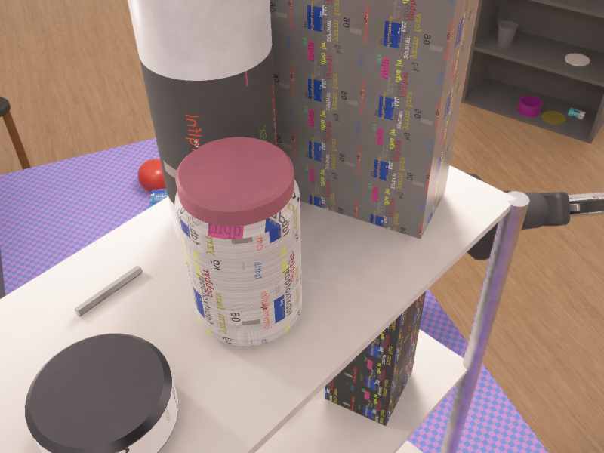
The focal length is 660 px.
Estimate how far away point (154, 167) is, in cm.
127.9
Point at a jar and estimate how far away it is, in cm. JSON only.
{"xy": [241, 238], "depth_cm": 37.6}
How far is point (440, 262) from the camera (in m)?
0.505
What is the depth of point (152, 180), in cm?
127.5
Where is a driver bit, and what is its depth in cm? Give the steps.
Position in the image: (108, 291)
Endpoints: (76, 312), (140, 268)
Apparent size = √((140 − 76)² + (312 − 268)²) = 78 px
Physical size ≈ 5.6 cm
Depth = focal length × physical size ÷ apparent size = 660 × 5.6 ÷ 78 = 47.4 cm
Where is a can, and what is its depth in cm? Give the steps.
Position in the image: (103, 398)
Endpoints: (28, 393), (176, 393)
Apparent size = 176 − 28 = 148 px
Physical size ≈ 8.5 cm
Depth = focal length × physical size ÷ apparent size = 660 × 8.5 ÷ 148 = 37.9 cm
